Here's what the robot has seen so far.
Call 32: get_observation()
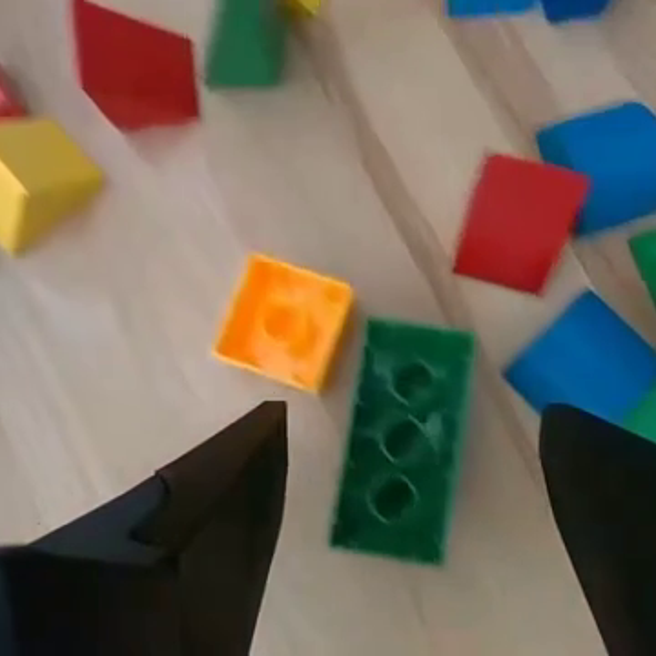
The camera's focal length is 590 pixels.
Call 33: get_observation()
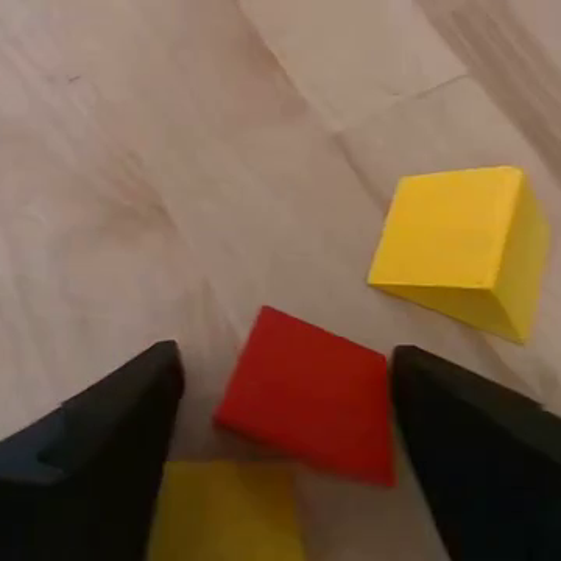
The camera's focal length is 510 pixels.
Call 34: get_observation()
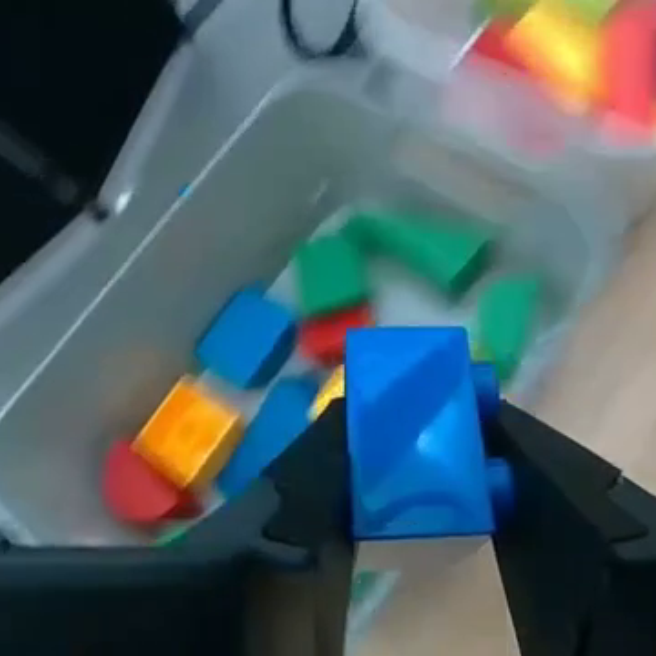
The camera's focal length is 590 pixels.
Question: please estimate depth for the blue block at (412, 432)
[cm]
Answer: 8.3 cm.

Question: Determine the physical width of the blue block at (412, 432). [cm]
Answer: 1.9 cm.

